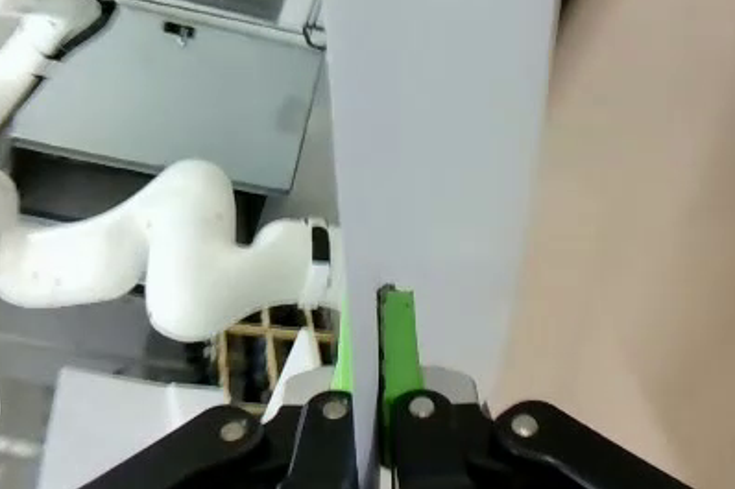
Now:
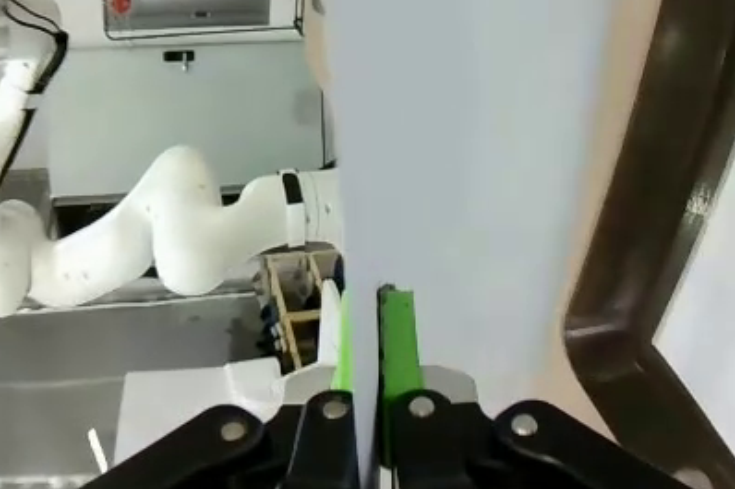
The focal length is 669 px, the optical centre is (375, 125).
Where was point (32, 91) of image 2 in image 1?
[51, 56]
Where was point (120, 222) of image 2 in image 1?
[113, 232]
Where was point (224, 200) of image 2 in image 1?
[237, 235]
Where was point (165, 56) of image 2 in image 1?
[165, 26]
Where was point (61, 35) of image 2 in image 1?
[109, 4]
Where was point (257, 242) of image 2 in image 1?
[267, 295]
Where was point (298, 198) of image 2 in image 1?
[324, 257]
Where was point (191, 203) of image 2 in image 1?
[203, 235]
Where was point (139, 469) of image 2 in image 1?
on the gripper
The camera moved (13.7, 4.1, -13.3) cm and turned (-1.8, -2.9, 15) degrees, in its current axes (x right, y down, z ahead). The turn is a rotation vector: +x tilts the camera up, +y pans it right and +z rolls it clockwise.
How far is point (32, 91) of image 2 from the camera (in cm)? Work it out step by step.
Same point in image 1: (51, 56)
Lens distortion: too large to triangulate
Depth by eye ≈ 88.0 cm
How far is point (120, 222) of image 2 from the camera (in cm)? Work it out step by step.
Same point in image 1: (113, 232)
Lens distortion: too large to triangulate
Depth by eye ≈ 96.4 cm
